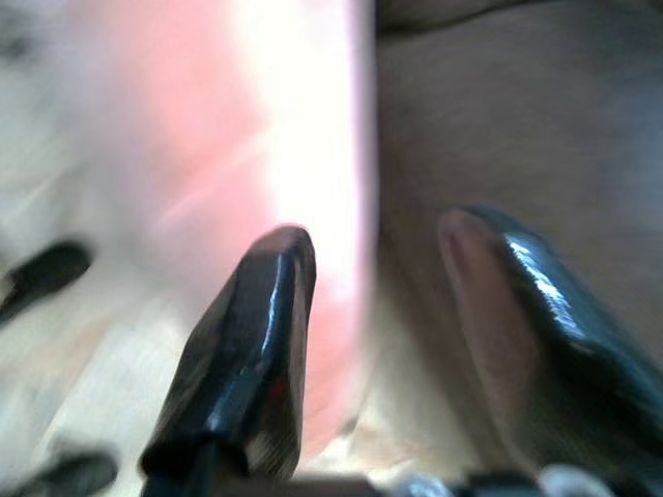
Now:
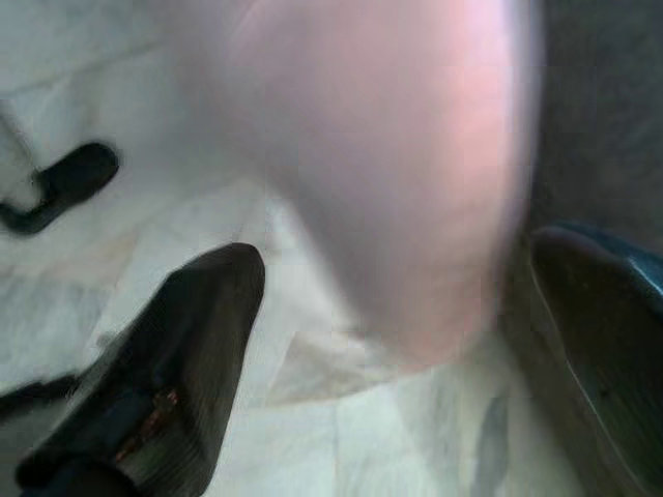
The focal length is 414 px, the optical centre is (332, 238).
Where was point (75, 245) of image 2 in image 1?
[36, 342]
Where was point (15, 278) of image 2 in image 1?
out of view
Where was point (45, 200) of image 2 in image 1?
[11, 297]
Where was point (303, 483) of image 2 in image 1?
out of view
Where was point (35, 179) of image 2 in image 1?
[5, 278]
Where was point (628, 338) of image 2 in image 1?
on the gripper
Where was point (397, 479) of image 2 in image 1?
out of view
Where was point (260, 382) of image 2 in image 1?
out of view
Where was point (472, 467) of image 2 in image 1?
out of view
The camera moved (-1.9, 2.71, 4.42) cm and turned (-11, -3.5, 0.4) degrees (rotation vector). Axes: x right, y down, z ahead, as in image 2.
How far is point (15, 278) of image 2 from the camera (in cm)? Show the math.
Same point in image 1: out of view, so can't triangulate
Depth: about 60.7 cm
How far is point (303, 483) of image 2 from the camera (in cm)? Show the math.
Same point in image 1: out of view, so can't triangulate
Depth: about 67.2 cm
